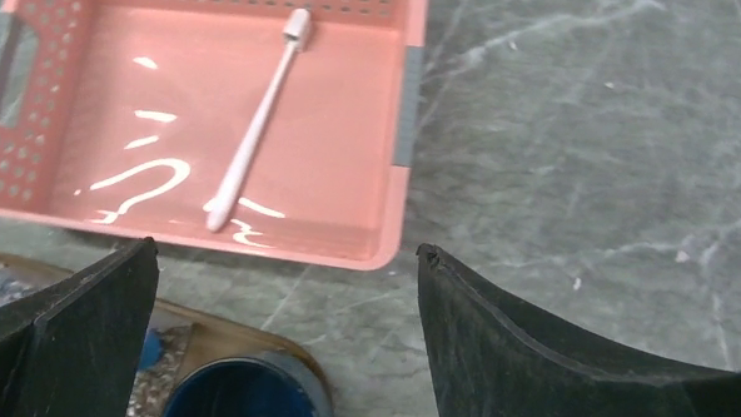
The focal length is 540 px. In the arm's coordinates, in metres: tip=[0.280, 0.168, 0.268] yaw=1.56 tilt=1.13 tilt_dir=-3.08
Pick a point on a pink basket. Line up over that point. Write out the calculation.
Pink basket: pixel (155, 15)
Where the gripper would land: (346, 298)
Error right in the image ≈ -0.159 m
Error up in the image ≈ 0.237 m
Image right, in the arm's axes = (cos(yaw), sin(yaw)) = (cos(1.56), sin(1.56)) = (0.011, 1.000)
Image up, in the arm's axes = (-sin(yaw), cos(yaw)) = (-1.000, 0.011)
Move = error right × image right + error up × image up = -0.159 × (0.011, 1.000) + 0.237 × (-1.000, 0.011) = (-0.239, -0.156) m
New position = tip + move = (0.280, 0.168) + (-0.239, -0.156) = (0.041, 0.012) m
Length of the move = √((-0.239)² + (-0.156)²) = 0.285 m
Lined up before moving (within 0.02 m)? 0.285 ≥ 0.02, so no
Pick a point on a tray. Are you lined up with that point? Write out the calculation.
Tray: pixel (214, 338)
Where the gripper would land: (346, 298)
Error right in the image ≈ -0.091 m
Error up in the image ≈ -0.028 m
Image right, in the arm's axes = (cos(yaw), sin(yaw)) = (cos(1.56), sin(1.56)) = (0.011, 1.000)
Image up, in the arm's axes = (-sin(yaw), cos(yaw)) = (-1.000, 0.011)
Move = error right × image right + error up × image up = -0.091 × (0.011, 1.000) + (-0.028) × (-1.000, 0.011) = (0.027, -0.091) m
New position = tip + move = (0.280, 0.168) + (0.027, -0.091) = (0.307, 0.077) m
Length of the move = √(0.027² + (-0.091)²) = 0.095 m
Lined up (within 0.02 m)? 0.095 ≥ 0.02, so no
